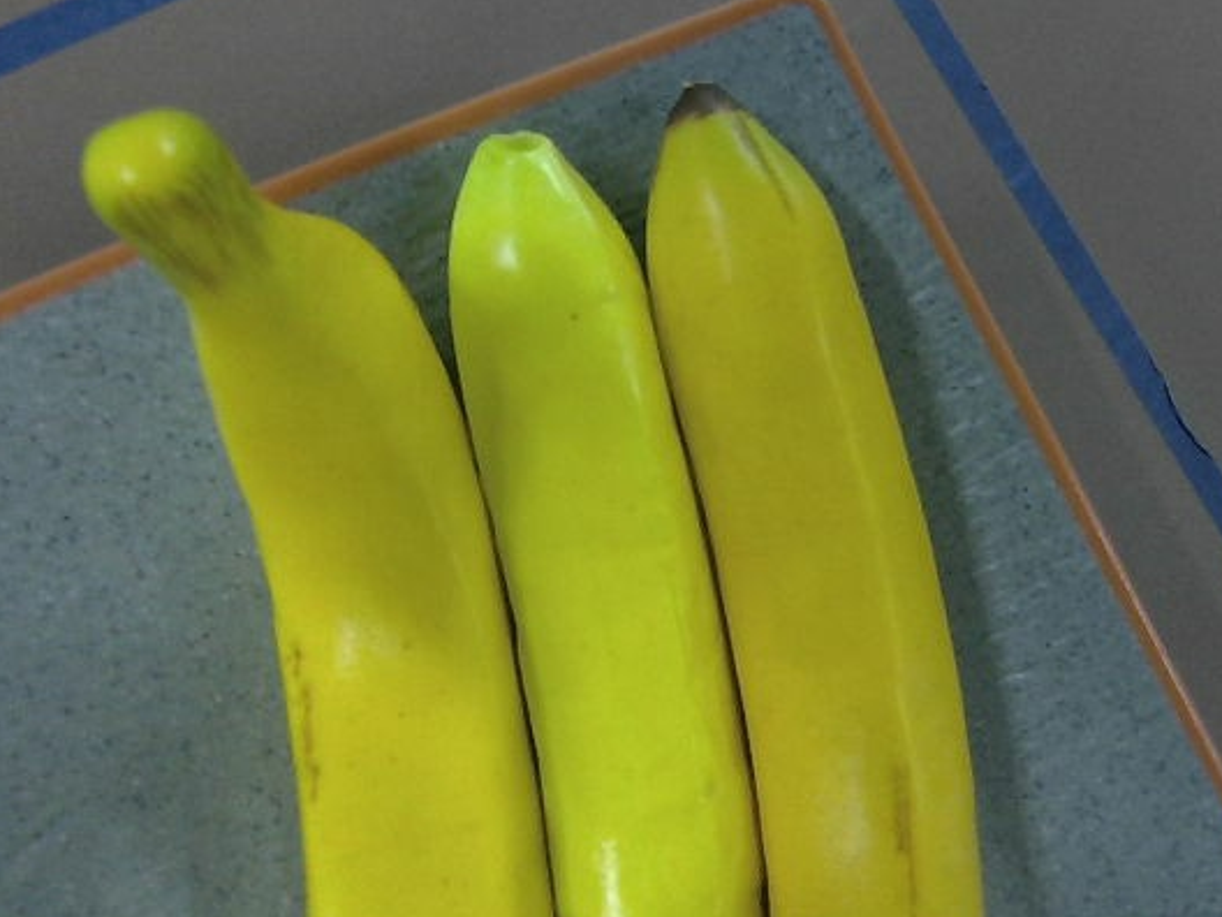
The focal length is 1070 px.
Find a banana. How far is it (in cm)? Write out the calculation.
Position in the image: (832, 596)
Endpoints: (714, 553), (921, 515)
Size in pixels = √((921 − 714)² + (553 − 515)²) = 210 px
True size ≈ 3.6 cm
Depth = focal length × true size ÷ size in pixels = 1070 × 3.6 ÷ 210 = 18.3 cm
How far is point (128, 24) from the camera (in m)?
0.238
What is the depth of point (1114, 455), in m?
0.287
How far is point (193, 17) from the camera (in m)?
0.242
